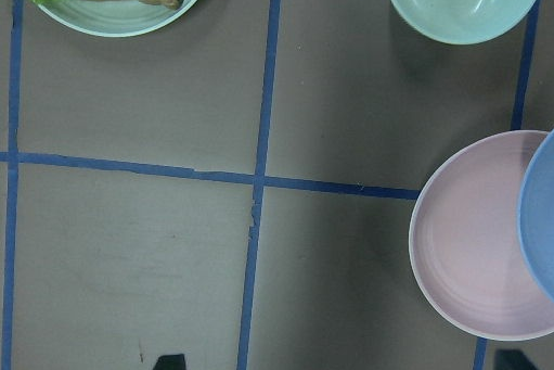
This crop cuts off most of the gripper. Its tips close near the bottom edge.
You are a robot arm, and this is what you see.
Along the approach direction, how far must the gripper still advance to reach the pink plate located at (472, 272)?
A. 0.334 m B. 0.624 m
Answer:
A.
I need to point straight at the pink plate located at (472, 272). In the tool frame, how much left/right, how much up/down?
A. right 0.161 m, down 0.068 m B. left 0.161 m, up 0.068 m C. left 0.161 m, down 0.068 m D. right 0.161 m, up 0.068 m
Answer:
A.
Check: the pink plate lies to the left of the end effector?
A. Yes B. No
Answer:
B.
